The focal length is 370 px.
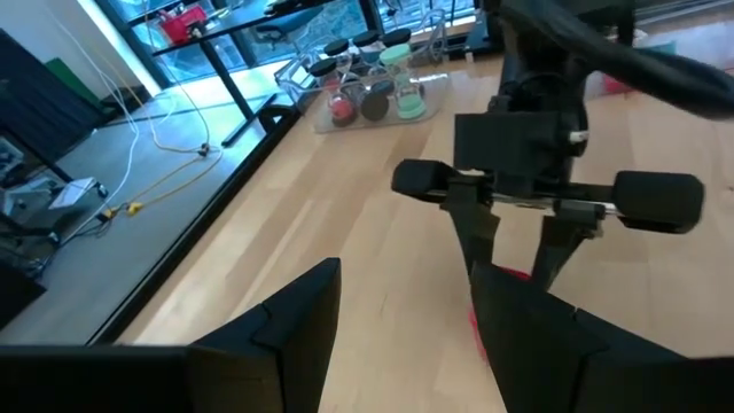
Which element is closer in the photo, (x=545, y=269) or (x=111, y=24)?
(x=545, y=269)

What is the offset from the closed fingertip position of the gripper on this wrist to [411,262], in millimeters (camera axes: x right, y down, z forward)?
(31, 33, 264)

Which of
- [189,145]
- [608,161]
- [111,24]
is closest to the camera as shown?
[608,161]

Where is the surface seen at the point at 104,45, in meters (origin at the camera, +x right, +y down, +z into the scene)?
(-3.166, -1.968, 4.377)

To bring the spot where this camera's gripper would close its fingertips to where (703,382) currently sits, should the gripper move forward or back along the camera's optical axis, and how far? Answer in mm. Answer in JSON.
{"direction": "back", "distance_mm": 70}

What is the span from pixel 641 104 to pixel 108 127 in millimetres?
5492

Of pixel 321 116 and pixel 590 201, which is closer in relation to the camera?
pixel 590 201

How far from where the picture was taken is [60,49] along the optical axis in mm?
4225

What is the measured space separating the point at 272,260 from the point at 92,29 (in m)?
5.384

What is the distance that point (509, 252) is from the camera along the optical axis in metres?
0.342

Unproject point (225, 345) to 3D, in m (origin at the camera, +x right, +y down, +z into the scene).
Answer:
(-0.023, 0.021, 0.058)

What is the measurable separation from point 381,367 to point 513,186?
0.178m

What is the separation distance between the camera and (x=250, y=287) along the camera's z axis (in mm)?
426

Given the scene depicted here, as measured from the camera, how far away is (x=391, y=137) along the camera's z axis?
0.557m

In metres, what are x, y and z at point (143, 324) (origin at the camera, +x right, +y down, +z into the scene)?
(-0.271, 0.136, 0.440)

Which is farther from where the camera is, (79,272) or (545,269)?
(79,272)

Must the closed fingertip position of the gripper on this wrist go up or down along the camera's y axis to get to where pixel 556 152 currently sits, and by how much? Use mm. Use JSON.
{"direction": "up", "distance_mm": 50}

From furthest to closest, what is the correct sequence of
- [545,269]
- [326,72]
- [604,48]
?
[326,72]
[545,269]
[604,48]

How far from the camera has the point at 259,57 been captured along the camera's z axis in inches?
153.75

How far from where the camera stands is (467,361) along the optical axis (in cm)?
28.3

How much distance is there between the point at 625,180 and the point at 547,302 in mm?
166

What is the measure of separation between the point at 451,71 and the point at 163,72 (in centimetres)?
491.6

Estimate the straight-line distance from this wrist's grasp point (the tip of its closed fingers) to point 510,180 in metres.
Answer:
0.155

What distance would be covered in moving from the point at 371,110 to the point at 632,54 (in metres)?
0.448

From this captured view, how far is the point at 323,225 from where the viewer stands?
18.13 inches

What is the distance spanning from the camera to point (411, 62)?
52.4 cm

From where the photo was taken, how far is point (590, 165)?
38.3 centimetres
